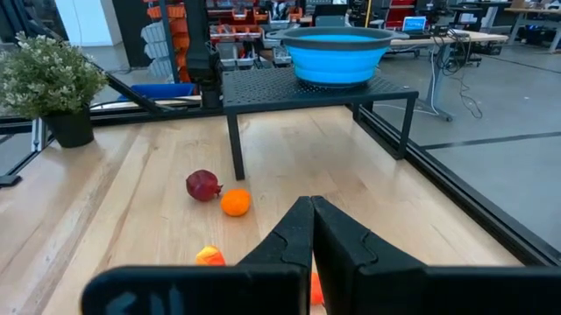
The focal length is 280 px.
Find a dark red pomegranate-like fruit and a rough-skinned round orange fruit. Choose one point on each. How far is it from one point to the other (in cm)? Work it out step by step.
Dark red pomegranate-like fruit: pixel (203, 187), depth ~ 42.5 cm
Rough-skinned round orange fruit: pixel (237, 199), depth ~ 40.6 cm
Difference across the image ~ 5.5 cm
Depth difference = 42.5 - 40.6 = 1.9 cm
Total distance = sqrt(difference across the image**2 + depth difference**2) = sqrt(5.5**2 + 1.9**2) = 5.8 cm
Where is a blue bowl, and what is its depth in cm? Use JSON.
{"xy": [336, 52], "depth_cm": 43.0}
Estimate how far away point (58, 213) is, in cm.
41.9
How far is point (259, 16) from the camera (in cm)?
220.1
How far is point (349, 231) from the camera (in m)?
0.07
